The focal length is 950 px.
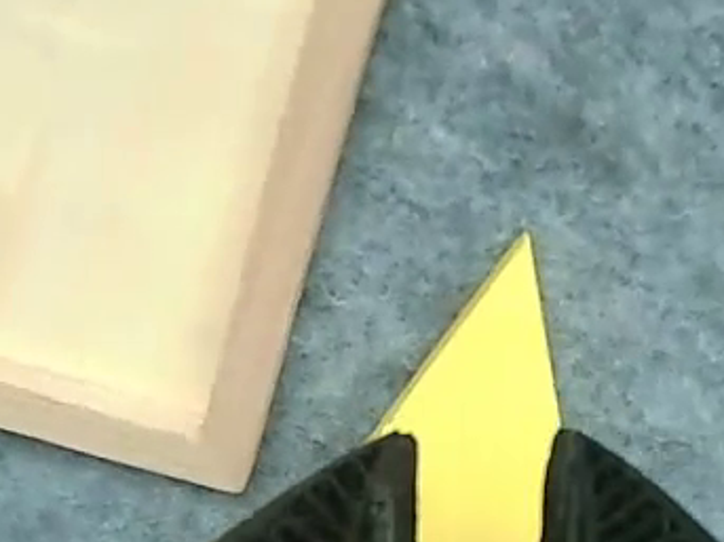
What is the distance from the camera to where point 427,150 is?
160mm

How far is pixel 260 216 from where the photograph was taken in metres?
0.16

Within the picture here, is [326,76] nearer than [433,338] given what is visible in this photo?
Yes

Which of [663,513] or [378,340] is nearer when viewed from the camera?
[663,513]

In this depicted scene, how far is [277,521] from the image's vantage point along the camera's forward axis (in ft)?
0.35

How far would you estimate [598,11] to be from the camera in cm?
14.9

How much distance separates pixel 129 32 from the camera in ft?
0.52

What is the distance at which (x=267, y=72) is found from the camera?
0.517 ft

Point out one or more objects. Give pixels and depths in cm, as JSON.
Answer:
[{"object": "square wooden tray", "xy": [334, 93], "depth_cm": 15.1}, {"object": "yellow triangle", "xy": [488, 412], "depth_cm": 16.8}]

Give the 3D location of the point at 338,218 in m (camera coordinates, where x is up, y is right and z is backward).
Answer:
(0.009, -0.004, -0.167)

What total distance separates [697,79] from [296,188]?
2.66 inches

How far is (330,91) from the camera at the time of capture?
151mm

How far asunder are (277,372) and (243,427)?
0.01m

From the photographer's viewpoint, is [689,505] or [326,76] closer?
[326,76]

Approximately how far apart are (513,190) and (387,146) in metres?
0.02

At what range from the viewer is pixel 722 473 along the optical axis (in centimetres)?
17.3

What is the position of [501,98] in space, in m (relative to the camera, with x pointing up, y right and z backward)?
(0.029, 0.023, -0.156)
